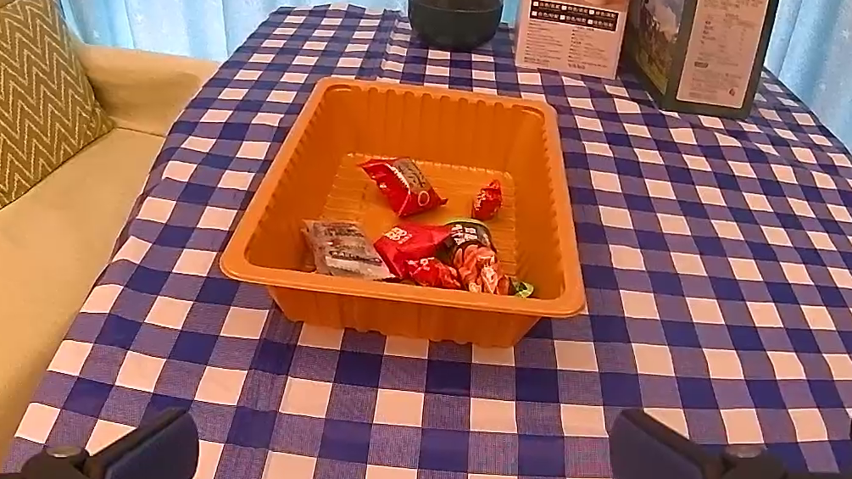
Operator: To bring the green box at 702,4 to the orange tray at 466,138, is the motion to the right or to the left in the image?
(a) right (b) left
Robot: (b)
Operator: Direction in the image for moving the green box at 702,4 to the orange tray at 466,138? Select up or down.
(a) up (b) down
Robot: (b)
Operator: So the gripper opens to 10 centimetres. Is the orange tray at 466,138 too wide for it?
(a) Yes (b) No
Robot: (a)
